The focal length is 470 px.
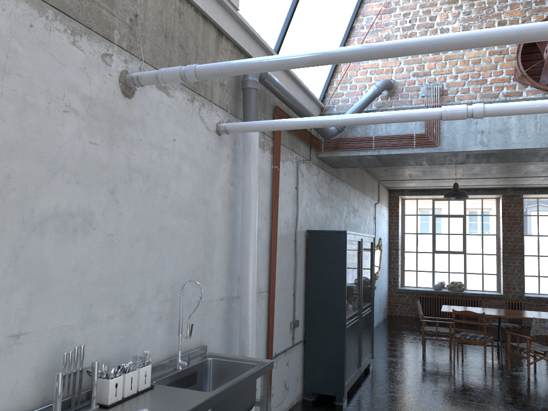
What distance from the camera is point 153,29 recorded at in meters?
3.35

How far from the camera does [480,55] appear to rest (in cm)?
661

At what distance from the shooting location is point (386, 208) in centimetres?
1432

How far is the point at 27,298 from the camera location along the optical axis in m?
2.35

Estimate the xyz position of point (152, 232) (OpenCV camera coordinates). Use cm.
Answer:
(-85, 19, 332)

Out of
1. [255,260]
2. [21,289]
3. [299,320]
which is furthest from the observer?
[299,320]

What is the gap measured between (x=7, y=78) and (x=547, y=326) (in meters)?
8.45

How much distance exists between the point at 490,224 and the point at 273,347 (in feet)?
37.1

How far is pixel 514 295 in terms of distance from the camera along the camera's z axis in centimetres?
1351

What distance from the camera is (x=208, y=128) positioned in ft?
13.4

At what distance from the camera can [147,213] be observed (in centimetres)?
327

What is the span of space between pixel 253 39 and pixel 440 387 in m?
5.70

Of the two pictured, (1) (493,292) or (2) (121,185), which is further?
(1) (493,292)

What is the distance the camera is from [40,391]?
7.97 ft

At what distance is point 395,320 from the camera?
535 inches

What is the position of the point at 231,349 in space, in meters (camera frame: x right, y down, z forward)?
(-0.40, 1.36, 4.49)

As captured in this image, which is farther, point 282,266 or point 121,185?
point 282,266

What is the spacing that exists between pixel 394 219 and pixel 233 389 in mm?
12537

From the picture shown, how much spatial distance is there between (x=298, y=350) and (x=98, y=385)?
4029mm

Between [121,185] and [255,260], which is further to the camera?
[255,260]

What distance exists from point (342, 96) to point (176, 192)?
14.3 ft

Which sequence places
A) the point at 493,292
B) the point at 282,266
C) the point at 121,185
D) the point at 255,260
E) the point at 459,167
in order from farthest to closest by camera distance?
the point at 493,292, the point at 459,167, the point at 282,266, the point at 255,260, the point at 121,185

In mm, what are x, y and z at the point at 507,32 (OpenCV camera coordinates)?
(1103, -817, 2240)
